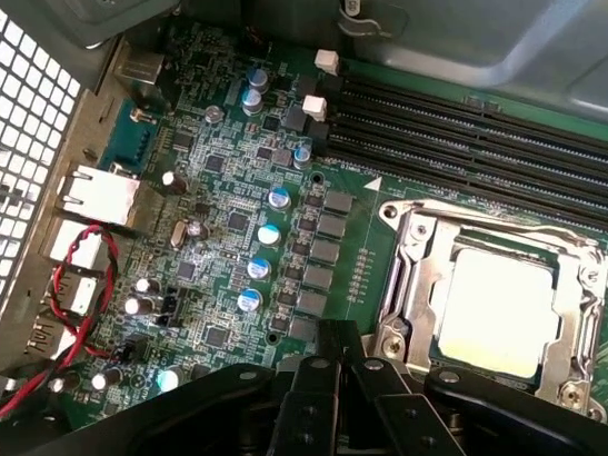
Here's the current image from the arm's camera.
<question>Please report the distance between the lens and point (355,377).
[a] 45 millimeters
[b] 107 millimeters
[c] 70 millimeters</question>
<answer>[b] 107 millimeters</answer>
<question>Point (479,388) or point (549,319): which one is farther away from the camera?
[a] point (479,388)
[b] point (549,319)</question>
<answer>[b] point (549,319)</answer>
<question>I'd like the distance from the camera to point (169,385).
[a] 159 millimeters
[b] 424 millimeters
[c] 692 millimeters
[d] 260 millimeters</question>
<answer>[a] 159 millimeters</answer>
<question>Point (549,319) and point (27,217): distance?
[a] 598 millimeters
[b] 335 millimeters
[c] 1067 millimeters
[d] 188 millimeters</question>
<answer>[d] 188 millimeters</answer>
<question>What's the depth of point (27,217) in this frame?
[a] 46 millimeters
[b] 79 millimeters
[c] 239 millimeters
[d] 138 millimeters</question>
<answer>[d] 138 millimeters</answer>
